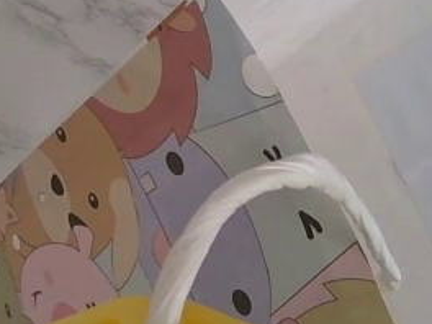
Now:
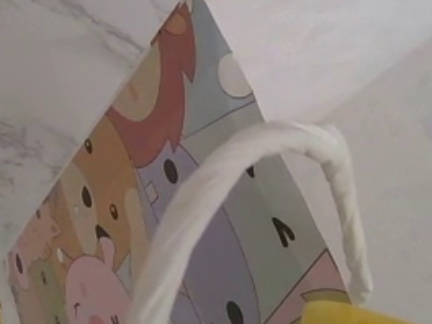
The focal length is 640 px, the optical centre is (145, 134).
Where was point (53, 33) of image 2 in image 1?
out of view
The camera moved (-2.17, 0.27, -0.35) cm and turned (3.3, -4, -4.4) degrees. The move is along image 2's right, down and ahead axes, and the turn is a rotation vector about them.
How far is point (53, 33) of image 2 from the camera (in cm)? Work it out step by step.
Match in image 1: out of view, so can't triangulate
Depth ≈ 45.1 cm
